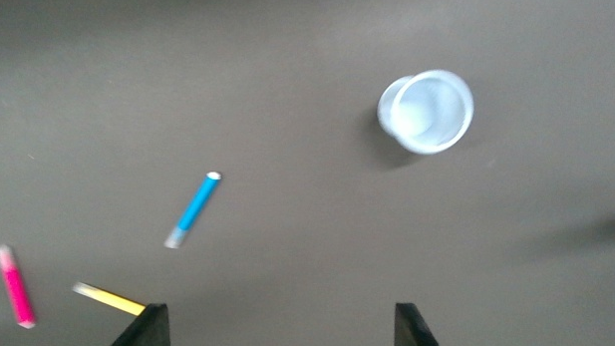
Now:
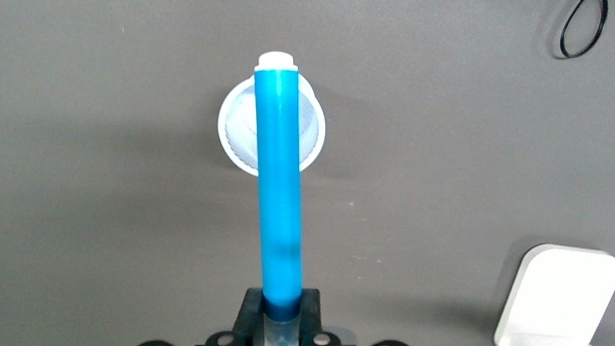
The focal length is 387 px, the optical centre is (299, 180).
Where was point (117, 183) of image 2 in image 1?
[305, 217]
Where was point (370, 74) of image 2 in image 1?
[469, 58]
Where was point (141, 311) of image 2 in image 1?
[350, 321]
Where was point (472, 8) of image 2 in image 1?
out of view
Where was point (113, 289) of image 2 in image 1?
[323, 309]
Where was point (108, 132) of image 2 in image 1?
[288, 178]
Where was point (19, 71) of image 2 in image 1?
[216, 158]
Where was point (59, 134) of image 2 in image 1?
[253, 194]
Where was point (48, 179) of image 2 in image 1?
[253, 233]
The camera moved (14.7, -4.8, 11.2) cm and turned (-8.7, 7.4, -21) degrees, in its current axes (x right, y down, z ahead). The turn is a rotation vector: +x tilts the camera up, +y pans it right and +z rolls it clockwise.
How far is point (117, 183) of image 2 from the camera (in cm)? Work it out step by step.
Same point in image 1: (305, 217)
Lens distortion: small
With the camera's turn undone = (305, 217) rotated by (8.7, -7.4, 21) degrees = (253, 150)
Shift in x = 253 - 117 = 136 px
Pixels from centre = 253 - 299 = -46 px
Depth = (focal length * move right - pixels from centre * move ahead) / shift = (387 * 14.7 - (-46) * 11.2) / 136 = (5688.9 - (-515.2)) / 136 = 6204.1 / 136 = 45.6 cm
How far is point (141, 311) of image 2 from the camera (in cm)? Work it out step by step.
Same point in image 1: (350, 321)
Lens distortion: small
With the camera's turn undone = (350, 321) rotated by (8.7, -7.4, 21) degrees = (259, 258)
Shift in x = 259 - 141 = 118 px
Pixels from centre = 259 - 299 = -40 px
Depth = (focal length * move right - pixels from centre * move ahead) / shift = (387 * 14.7 - (-40) * 11.2) / 118 = (5688.9 - (-448)) / 118 = 6136.9 / 118 = 52.0 cm
